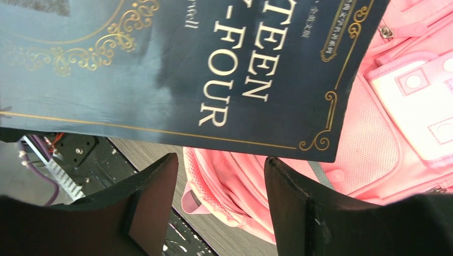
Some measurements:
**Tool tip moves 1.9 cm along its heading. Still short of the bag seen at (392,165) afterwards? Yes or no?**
yes

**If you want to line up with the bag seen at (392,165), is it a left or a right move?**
right

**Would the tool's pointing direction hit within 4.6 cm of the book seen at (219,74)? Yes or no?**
no

